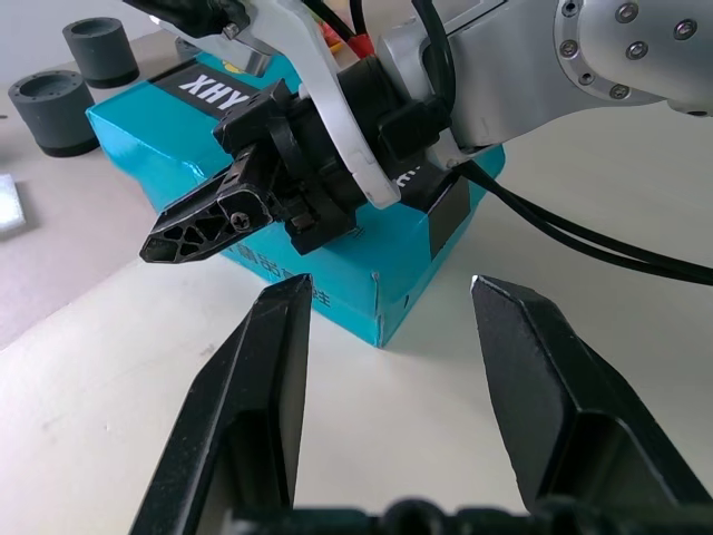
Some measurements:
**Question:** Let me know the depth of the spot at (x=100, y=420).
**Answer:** 25 cm

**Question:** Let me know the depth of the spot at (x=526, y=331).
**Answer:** 7 cm

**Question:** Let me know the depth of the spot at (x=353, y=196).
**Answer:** 19 cm

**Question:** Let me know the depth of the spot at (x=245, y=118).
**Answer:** 18 cm

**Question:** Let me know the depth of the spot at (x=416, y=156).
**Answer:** 17 cm

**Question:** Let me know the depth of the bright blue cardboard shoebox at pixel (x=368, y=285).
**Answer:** 22 cm

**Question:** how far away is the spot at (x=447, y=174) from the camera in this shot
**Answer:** 25 cm

